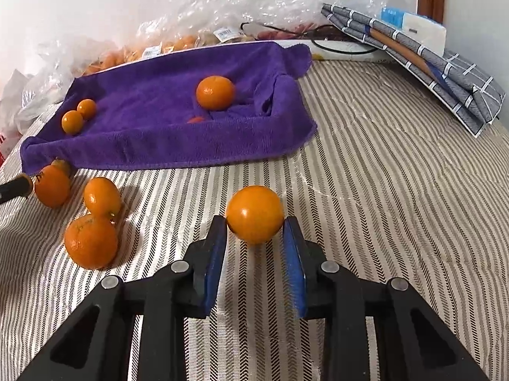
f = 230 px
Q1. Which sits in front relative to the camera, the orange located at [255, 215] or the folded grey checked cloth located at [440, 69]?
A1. The orange

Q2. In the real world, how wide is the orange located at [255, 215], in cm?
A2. About 2.9 cm

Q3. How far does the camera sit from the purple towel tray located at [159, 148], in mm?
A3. About 182 mm

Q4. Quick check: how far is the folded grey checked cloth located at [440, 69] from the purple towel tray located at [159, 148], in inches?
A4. About 12.4 in

